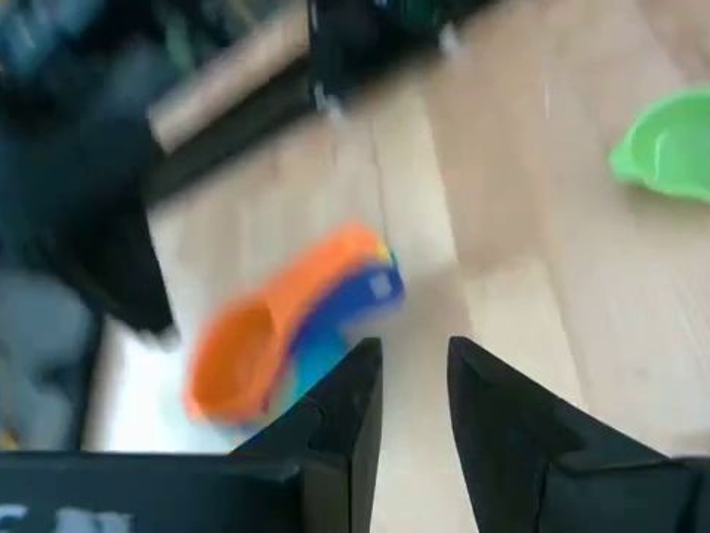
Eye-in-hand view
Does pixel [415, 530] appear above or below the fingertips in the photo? below
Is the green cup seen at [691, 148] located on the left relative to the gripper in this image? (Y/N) N
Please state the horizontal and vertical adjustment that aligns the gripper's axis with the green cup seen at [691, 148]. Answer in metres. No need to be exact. 0.14 m right, 0.03 m up
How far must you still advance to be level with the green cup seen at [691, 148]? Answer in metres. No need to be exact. 0.13 m
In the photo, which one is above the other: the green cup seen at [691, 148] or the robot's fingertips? the green cup seen at [691, 148]
